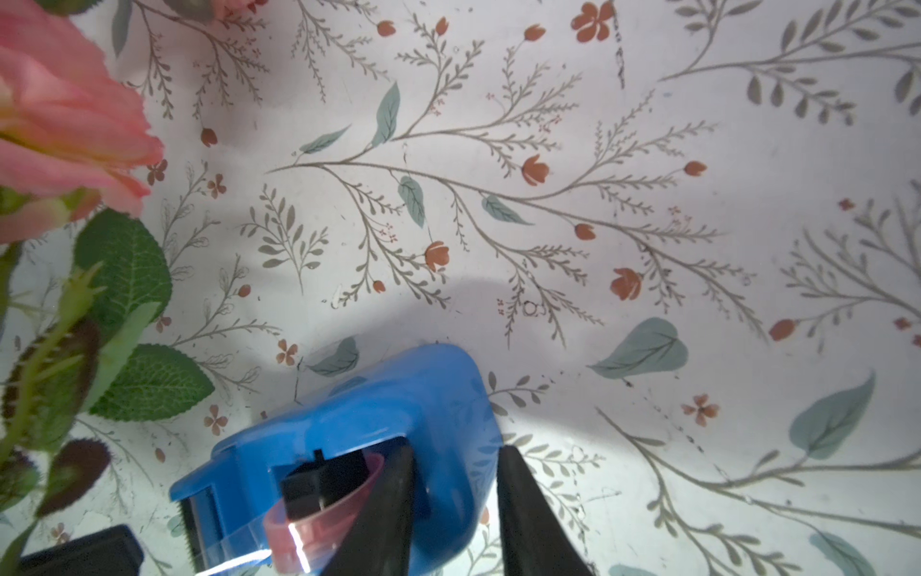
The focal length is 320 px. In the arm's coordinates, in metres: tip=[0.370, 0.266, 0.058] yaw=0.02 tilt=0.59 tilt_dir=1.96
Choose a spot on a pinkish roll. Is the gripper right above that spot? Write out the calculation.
Pinkish roll: pixel (324, 529)
Spot straight below the gripper: (458, 465)
Error right in the picture ≈ -0.032 m
Error up in the picture ≈ -0.011 m
Picture right, in the arm's axes = (cos(yaw), sin(yaw)) = (cos(0.02), sin(0.02)) = (1.000, 0.020)
Picture up, in the arm's axes = (-sin(yaw), cos(yaw)) = (-0.020, 1.000)
Move = error right * picture right + error up * picture up = -0.032 * (1.000, 0.020) + (-0.011) * (-0.020, 1.000) = (-0.032, -0.012) m
Target = tip + move = (0.370, 0.266) + (-0.032, -0.012) = (0.338, 0.254) m
Distance to move = sqrt((-0.032)^2 + (-0.012)^2) = 0.034 m
Lined up (within 0.02 m)? 0.034 >= 0.02, so no
